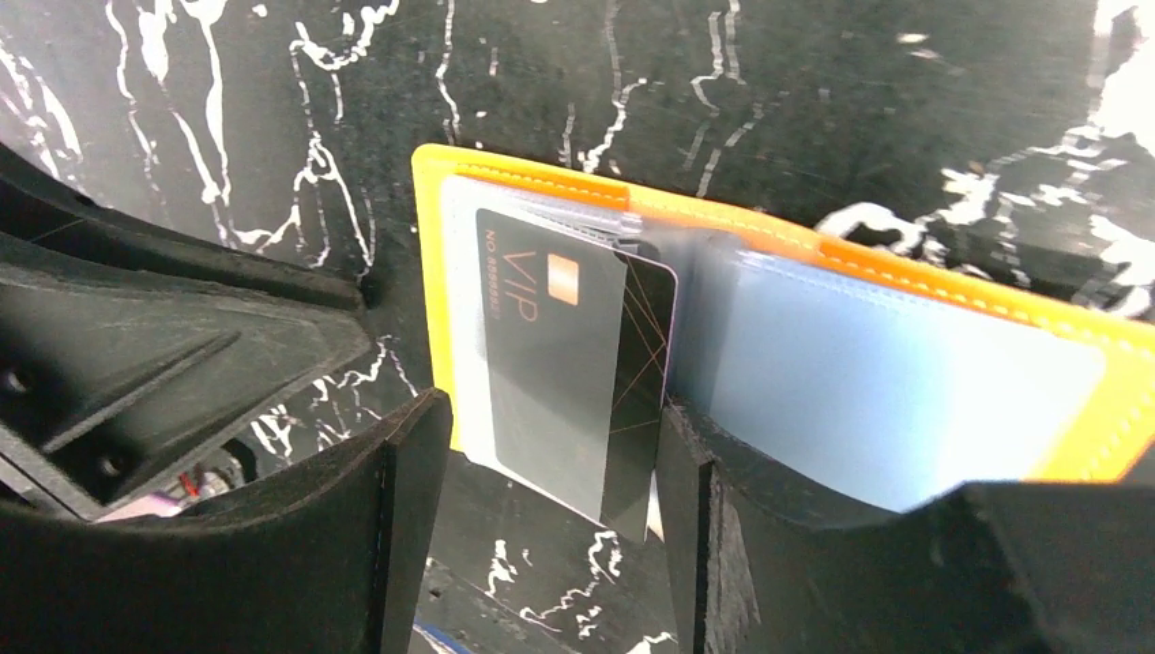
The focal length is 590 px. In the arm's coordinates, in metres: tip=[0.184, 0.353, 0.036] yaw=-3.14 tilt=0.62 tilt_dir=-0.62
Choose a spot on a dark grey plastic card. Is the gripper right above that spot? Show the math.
Dark grey plastic card: pixel (571, 368)
Spot straight below the gripper: (560, 390)
Gap right in the image: about 0.004 m
Gap up in the image: about 0.008 m
Image right, in the arm's axes = (cos(yaw), sin(yaw)) = (cos(-3.14), sin(-3.14)) = (-1.000, -0.002)
Image up, in the arm's axes = (-sin(yaw), cos(yaw)) = (0.002, -1.000)
Move = gap right * image right + gap up * image up = 0.004 * (-1.000, -0.002) + 0.008 * (0.002, -1.000) = (-0.004, -0.008) m
New position = tip + move = (0.184, 0.353) + (-0.004, -0.008) = (0.180, 0.345) m
Distance to move = sqrt((-0.004)^2 + (-0.008)^2) = 0.009 m
Lined up (within 0.02 m)? 0.009 < 0.02, so yes
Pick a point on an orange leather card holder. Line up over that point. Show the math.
Orange leather card holder: pixel (439, 247)
Spot straight below the gripper: (560, 390)
Gap right in the image: about -0.041 m
Gap up in the image: about 0.029 m
Image right, in the arm's axes = (cos(yaw), sin(yaw)) = (cos(-3.14), sin(-3.14)) = (-1.000, -0.002)
Image up, in the arm's axes = (-sin(yaw), cos(yaw)) = (0.002, -1.000)
Move = gap right * image right + gap up * image up = -0.041 * (-1.000, -0.002) + 0.029 * (0.002, -1.000) = (0.041, -0.029) m
New position = tip + move = (0.184, 0.353) + (0.041, -0.029) = (0.225, 0.324) m
Distance to move = sqrt(0.041^2 + (-0.029)^2) = 0.050 m
Lined up before moving (within 0.02 m)? 0.050 >= 0.02, so no
